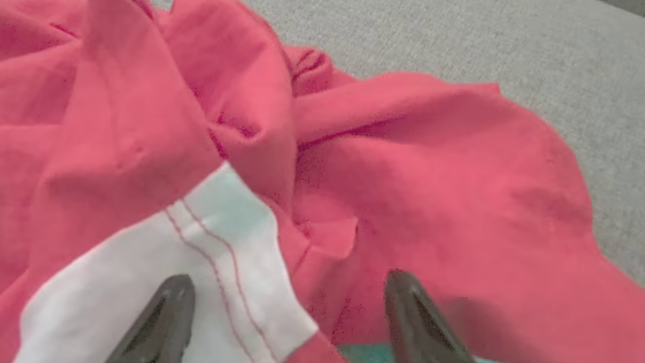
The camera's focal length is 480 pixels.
Measured in 3D, the distance from point column 35, row 111 to point column 639, row 314 is 15 centimetres.
Straight-line distance, point column 250, row 331 to point column 163, row 269: 2 centimetres.
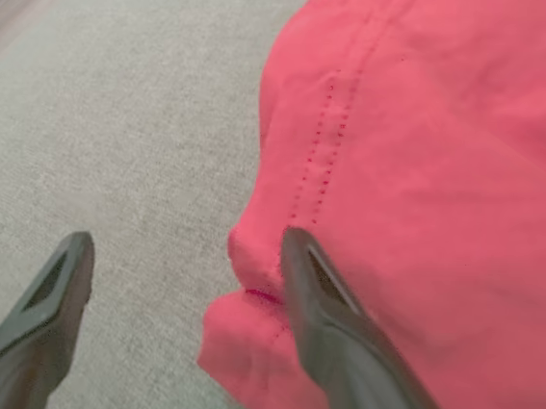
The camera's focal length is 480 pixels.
Measured in 3D, the distance from point column 39, row 149 to point column 88, row 6 is 17 centimetres.
Straight-line distance, point column 158, row 217 to point column 40, row 355: 11 centimetres.
